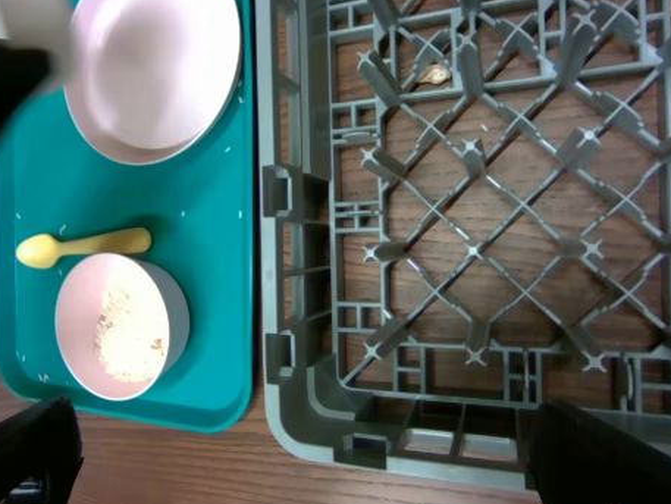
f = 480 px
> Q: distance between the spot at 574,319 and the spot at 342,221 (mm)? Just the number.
163
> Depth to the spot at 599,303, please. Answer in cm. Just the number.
30.0
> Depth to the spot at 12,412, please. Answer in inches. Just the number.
19.1
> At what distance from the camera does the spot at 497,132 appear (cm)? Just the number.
31.9
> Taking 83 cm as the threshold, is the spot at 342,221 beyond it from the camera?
no
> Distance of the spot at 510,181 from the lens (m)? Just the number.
0.318
